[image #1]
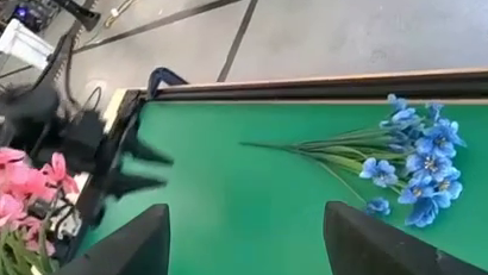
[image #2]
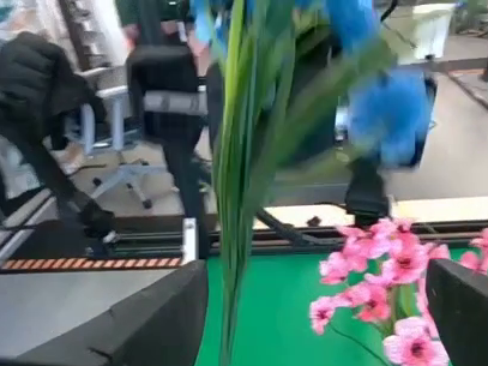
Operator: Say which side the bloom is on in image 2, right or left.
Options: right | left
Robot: right
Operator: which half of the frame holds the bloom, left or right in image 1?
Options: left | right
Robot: right
